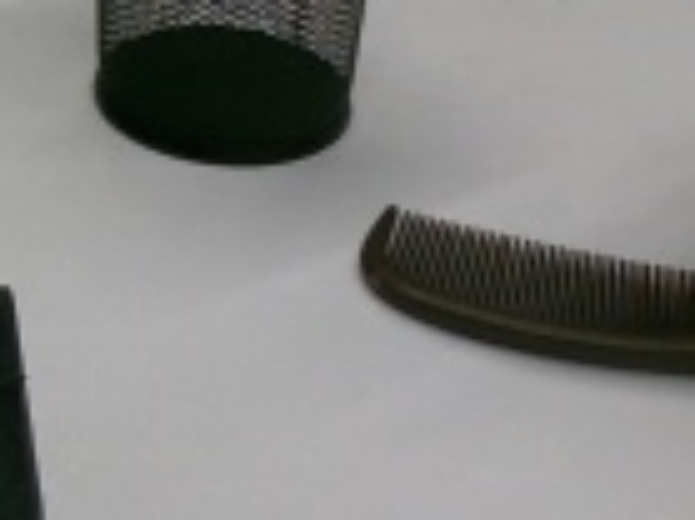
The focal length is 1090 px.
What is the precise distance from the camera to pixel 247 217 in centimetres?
32.3

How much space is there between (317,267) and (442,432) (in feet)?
0.227

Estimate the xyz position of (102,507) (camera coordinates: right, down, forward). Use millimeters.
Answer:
(-50, 52, 232)

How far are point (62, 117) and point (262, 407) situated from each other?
138 millimetres

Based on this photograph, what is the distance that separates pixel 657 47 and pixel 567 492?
0.273m

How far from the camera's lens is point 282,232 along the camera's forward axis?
0.319 meters

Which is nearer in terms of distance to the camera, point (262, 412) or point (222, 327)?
point (262, 412)

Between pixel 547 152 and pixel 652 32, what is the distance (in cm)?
13.1

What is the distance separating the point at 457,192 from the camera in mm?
347

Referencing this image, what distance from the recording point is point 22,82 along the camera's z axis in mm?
368

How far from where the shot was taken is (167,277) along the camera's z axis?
296 mm

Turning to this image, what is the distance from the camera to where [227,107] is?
0.332 meters

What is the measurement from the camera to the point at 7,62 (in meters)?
0.376

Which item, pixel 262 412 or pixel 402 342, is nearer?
pixel 262 412

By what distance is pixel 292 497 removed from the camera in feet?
0.784

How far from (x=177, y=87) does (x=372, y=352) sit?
0.105 m

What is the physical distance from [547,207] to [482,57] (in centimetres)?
10.4

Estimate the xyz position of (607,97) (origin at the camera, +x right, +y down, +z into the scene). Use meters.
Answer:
(0.101, -0.063, 0.416)

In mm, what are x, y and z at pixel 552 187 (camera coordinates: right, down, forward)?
(69, -24, 359)

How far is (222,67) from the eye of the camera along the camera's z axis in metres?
0.324
